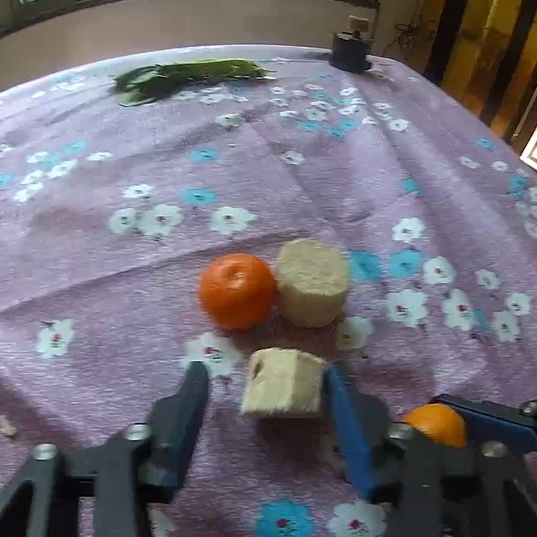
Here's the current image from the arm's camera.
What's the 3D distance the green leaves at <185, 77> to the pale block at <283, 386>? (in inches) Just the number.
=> 14.0
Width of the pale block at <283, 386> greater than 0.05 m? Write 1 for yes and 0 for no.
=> 0
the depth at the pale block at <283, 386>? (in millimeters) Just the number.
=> 104
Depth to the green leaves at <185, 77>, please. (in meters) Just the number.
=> 0.307
